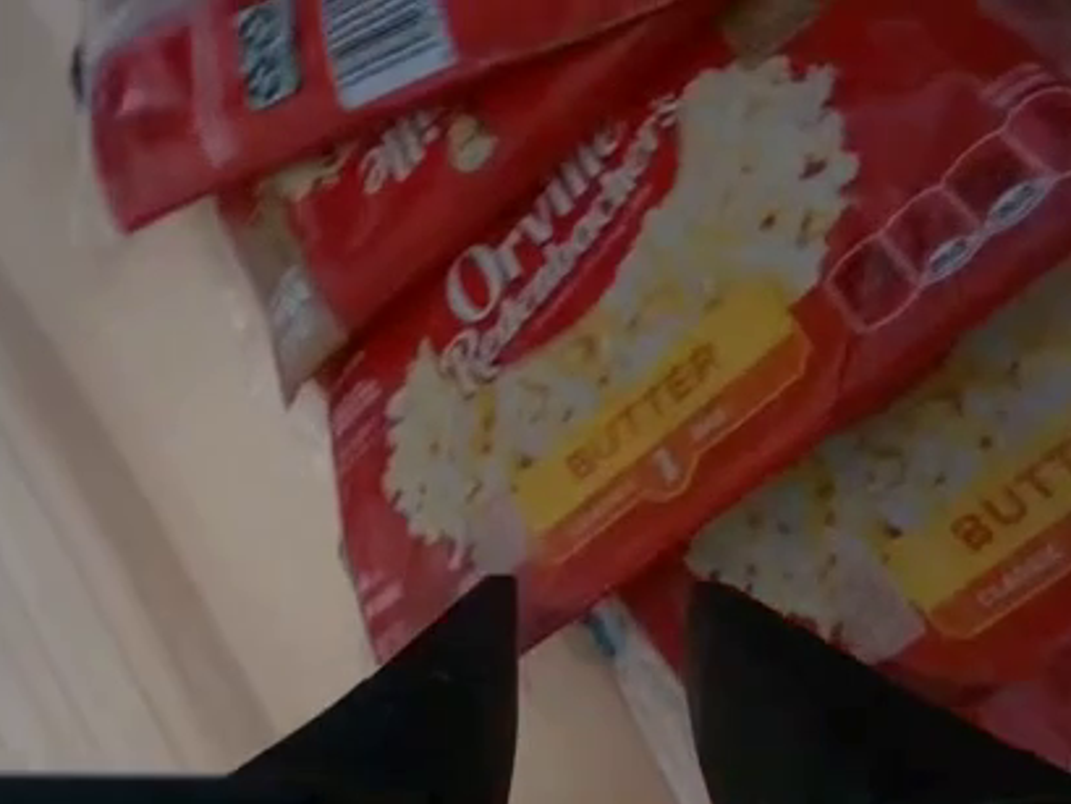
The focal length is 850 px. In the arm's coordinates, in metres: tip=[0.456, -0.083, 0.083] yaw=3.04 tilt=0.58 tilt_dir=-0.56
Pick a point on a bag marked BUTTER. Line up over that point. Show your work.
Bag marked BUTTER: pixel (663, 425)
Going straight down, the gripper lands at: (762, 539)
Offset right in the picture ~ -0.012 m
Offset up in the picture ~ 0.023 m
Picture right, in the arm's axes = (cos(yaw), sin(yaw)) = (cos(3.04), sin(3.04)) = (-0.995, 0.101)
Picture up, in the arm's axes = (-sin(yaw), cos(yaw)) = (-0.101, -0.995)
Move = offset right * picture right + offset up * picture up = -0.012 * (-0.995, 0.101) + 0.023 * (-0.101, -0.995) = (0.010, -0.024) m
Goal = tip + move = (0.456, -0.083) + (0.010, -0.024) = (0.466, -0.107) m
Distance to move = sqrt(0.010**2 + (-0.024)**2) = 0.026 m
Already lined up (within 0.02 m)? 0.026 >= 0.02, so no
